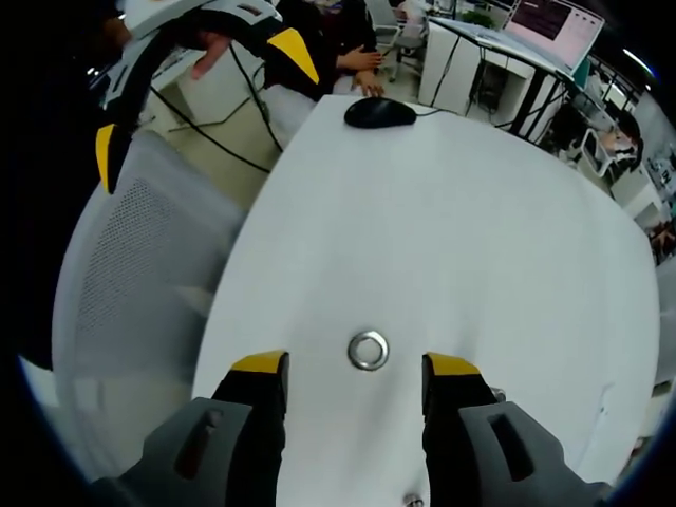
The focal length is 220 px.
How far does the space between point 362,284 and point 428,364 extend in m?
0.11

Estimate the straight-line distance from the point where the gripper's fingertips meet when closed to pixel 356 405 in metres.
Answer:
0.07

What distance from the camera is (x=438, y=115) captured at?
0.30 m

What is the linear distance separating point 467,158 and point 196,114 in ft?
7.90

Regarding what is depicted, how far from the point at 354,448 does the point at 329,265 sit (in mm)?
172

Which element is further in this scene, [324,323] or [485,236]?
[485,236]

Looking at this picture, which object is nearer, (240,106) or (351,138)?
(351,138)

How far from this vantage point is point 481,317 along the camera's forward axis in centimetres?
18.0

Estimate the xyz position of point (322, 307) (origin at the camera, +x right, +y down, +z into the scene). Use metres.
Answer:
(-0.021, 0.043, 0.193)

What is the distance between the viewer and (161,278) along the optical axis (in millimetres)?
169

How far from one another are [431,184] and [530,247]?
5.83 inches

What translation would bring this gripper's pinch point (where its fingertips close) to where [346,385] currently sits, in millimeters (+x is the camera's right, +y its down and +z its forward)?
(-3, 44, 41)

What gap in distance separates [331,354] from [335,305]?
4.3 centimetres

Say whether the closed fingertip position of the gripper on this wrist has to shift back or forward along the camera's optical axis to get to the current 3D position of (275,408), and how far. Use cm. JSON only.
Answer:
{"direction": "back", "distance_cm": 5.7}

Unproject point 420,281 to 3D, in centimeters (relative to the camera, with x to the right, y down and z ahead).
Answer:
(6.9, 2.1, 19.7)

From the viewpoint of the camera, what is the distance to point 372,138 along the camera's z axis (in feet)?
0.90

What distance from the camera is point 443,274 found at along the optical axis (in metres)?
0.20

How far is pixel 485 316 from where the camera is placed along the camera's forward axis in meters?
0.18

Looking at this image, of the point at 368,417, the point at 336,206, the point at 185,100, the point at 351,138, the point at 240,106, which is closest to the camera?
the point at 368,417

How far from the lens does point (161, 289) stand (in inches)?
6.67

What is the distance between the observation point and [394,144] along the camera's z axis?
269mm

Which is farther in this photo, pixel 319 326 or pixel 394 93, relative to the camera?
pixel 394 93

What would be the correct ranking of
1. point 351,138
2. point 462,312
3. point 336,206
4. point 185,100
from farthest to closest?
1. point 185,100
2. point 351,138
3. point 336,206
4. point 462,312

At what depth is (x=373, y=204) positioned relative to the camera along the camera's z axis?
232 millimetres

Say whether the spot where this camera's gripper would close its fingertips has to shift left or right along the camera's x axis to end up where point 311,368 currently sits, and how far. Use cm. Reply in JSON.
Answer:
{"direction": "left", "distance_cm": 3.4}

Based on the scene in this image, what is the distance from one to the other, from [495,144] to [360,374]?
1.254 feet

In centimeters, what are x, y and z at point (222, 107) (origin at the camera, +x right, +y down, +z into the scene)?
(-123.8, -151.4, 160.7)
